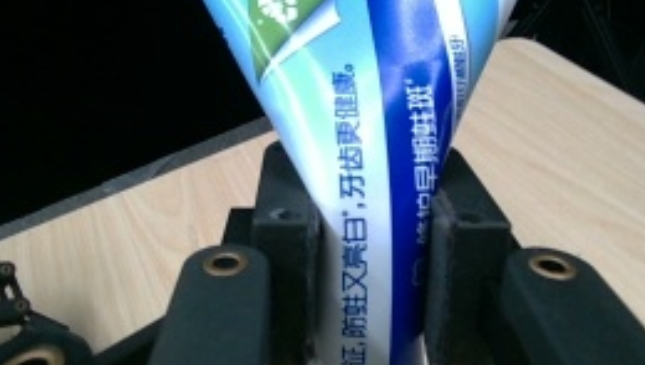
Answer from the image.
Q1. Guess how far the surface at <437, 338> is from the lens. [metres] Round it.
A1. 0.08

Q2. depth from camera for the surface at <251, 172>
[metres] Round it.
A2. 0.41

Q3. What's the distance from my viewpoint to the surface at <40, 306>? [metres] Round it.
A3. 0.34

Q4. Camera distance of the surface at <177, 266>? [metres] Round it.
A4. 0.35

Q5. Guess how far the surface at <33, 202> is from the lens. [metres] Round it.
A5. 0.70

Q6. How far are the surface at <40, 306> and the surface at <177, 266> from each other? [metres] Round it.
A6. 0.09

Q7. distance from camera to the surface at <244, 311>? [metres] Round it.
A7. 0.06

Q8. From where this photo was taken, how far away is the surface at <457, 346>? [metres] Round it.
A8. 0.08

